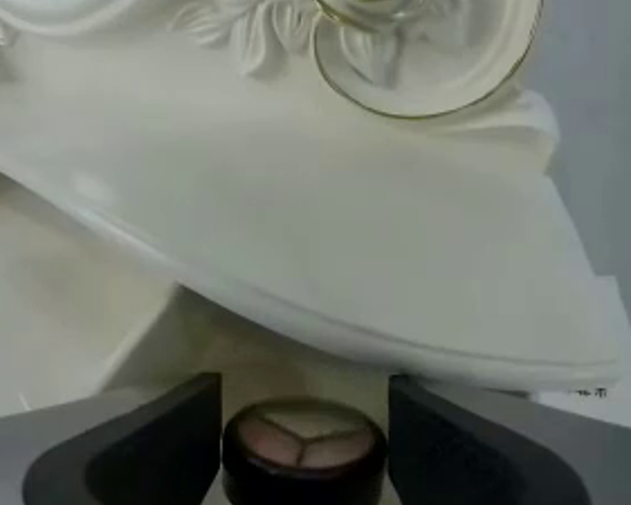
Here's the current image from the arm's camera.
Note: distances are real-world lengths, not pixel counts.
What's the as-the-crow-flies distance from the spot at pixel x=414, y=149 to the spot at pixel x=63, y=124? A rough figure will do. About 0.25 metres.
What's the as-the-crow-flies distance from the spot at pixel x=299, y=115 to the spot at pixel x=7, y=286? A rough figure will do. About 0.25 metres.
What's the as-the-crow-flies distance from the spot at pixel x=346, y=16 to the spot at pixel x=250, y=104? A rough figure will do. About 0.09 metres.
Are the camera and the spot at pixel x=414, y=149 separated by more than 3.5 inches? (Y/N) Y.
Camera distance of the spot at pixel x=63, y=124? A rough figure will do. About 0.21 metres from the camera.
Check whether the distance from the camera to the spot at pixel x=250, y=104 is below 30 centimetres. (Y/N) Y.
